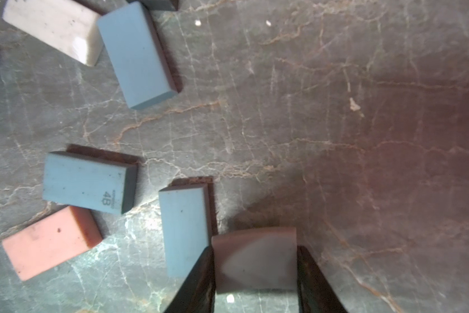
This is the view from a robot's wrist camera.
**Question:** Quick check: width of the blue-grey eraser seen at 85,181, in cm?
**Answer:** 2.6

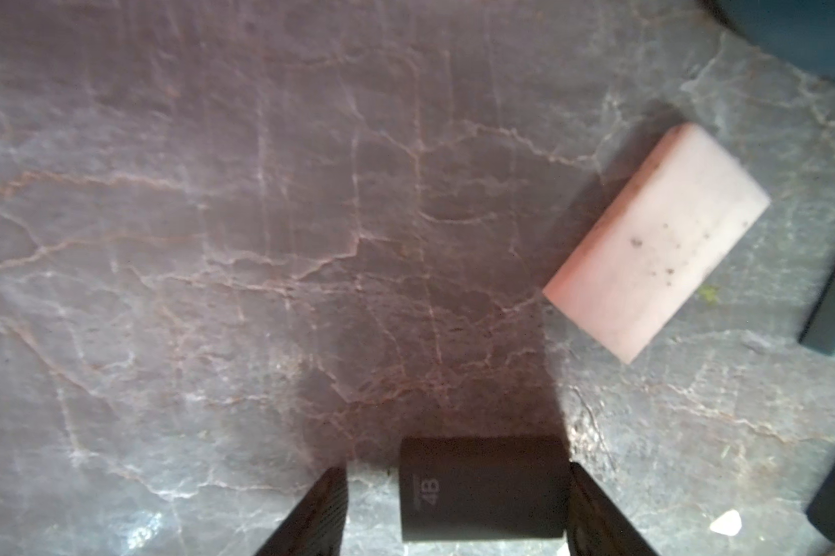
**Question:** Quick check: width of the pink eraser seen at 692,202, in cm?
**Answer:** 2.5

